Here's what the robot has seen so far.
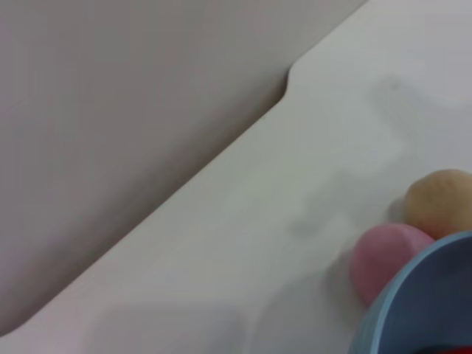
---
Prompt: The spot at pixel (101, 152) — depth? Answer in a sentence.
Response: Relative to the camera, the spot at pixel (101, 152) sits at a depth of 32.6 cm.

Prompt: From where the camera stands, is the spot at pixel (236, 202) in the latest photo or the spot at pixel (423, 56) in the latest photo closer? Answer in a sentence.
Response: Depth-wise, of the spot at pixel (236, 202) in the latest photo and the spot at pixel (423, 56) in the latest photo, the nearer is the spot at pixel (236, 202) in the latest photo.

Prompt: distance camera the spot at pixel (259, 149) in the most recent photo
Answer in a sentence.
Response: From the lens, the spot at pixel (259, 149) in the most recent photo is about 40.4 cm away.

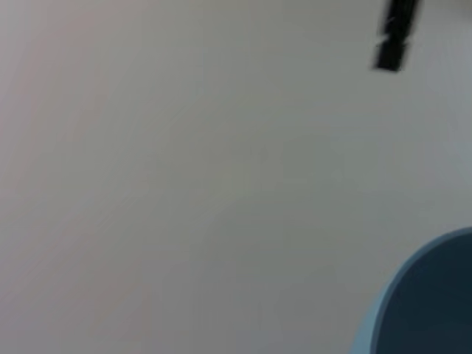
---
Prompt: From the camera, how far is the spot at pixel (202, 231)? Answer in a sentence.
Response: From the lens, the spot at pixel (202, 231) is about 48.4 cm away.

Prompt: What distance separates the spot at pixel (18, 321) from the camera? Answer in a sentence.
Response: From the lens, the spot at pixel (18, 321) is about 43.1 cm away.

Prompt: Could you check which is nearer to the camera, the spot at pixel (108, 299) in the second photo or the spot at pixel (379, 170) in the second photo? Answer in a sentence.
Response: Of the spot at pixel (108, 299) in the second photo and the spot at pixel (379, 170) in the second photo, the one in front from the camera's view is the spot at pixel (108, 299) in the second photo.

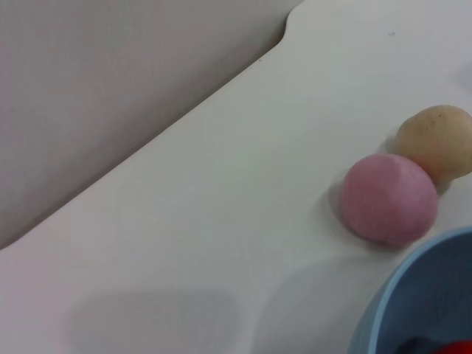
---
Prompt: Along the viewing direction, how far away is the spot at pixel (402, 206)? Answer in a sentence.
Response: In this image, the depth of the spot at pixel (402, 206) is roughly 28.5 cm.

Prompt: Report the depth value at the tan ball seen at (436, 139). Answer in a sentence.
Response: Seen from the camera, the tan ball seen at (436, 139) lies at a depth of 31.7 cm.

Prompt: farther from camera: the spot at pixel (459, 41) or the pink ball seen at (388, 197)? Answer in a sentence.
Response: Comparing the spot at pixel (459, 41) with the pink ball seen at (388, 197), the object at greater depth is the spot at pixel (459, 41).

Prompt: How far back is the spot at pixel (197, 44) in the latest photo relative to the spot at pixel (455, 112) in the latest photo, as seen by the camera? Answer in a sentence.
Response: Along the optical axis, the spot at pixel (197, 44) in the latest photo is offset behind the spot at pixel (455, 112) in the latest photo by 6.9 cm.

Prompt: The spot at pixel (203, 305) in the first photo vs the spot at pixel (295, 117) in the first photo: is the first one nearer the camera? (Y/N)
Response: Y

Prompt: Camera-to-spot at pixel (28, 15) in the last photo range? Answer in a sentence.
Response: The spot at pixel (28, 15) in the last photo is at a depth of 26.1 cm.

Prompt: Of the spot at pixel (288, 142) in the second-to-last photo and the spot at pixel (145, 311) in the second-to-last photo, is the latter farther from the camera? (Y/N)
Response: N

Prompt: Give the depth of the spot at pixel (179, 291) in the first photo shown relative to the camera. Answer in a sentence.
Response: The depth of the spot at pixel (179, 291) in the first photo shown is 32.4 cm.

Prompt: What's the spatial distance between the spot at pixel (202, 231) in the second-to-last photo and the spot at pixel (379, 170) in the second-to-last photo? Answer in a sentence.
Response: The spot at pixel (202, 231) in the second-to-last photo and the spot at pixel (379, 170) in the second-to-last photo sit about 22.3 cm from each other.

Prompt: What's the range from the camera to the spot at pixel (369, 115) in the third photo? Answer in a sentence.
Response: Judging by eye, the spot at pixel (369, 115) in the third photo is 38.2 cm from the camera.

